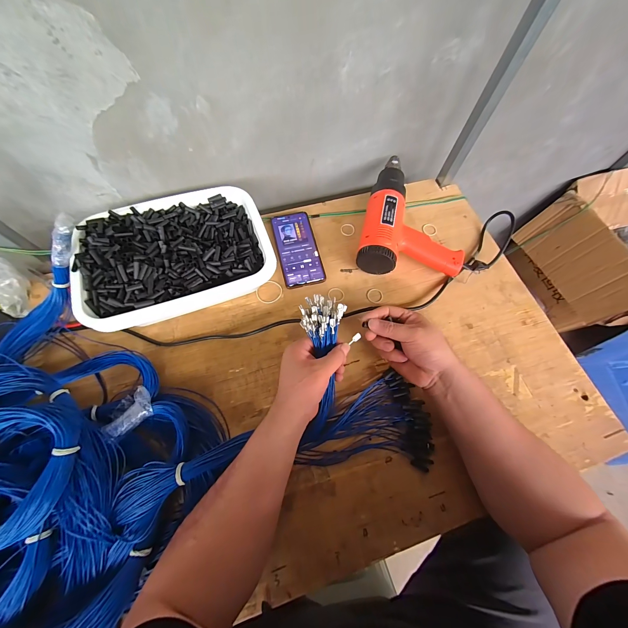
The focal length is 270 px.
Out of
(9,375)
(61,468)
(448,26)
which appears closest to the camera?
(61,468)

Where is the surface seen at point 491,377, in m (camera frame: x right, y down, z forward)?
(0.294, 0.105, 0.446)

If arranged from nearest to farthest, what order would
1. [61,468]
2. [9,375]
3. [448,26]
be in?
[61,468] → [9,375] → [448,26]

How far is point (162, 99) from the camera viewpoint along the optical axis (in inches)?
15.77

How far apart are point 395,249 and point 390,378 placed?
22.3 cm

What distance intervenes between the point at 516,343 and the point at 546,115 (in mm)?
633

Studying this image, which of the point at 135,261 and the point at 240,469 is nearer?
the point at 240,469

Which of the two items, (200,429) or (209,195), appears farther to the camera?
(209,195)

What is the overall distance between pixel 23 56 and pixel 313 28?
0.365m

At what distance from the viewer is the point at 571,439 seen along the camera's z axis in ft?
1.352

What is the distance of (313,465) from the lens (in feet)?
1.292

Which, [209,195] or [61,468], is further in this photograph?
[209,195]

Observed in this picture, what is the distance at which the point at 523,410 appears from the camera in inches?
16.93

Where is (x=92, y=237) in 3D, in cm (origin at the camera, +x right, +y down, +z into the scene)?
(-34.1, -11.8, 41.6)

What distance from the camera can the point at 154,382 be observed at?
409 millimetres

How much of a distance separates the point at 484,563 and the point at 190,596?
43.7 cm

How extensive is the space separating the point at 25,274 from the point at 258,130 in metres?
0.479

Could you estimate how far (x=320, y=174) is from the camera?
603 mm

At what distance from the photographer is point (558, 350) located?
0.476 metres

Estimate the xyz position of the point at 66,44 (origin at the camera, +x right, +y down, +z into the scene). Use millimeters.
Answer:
(-299, -325, 326)

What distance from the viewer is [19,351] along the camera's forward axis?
16.31 inches

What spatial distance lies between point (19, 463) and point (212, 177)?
1.765 ft

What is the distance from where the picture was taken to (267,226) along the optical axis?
0.539 meters
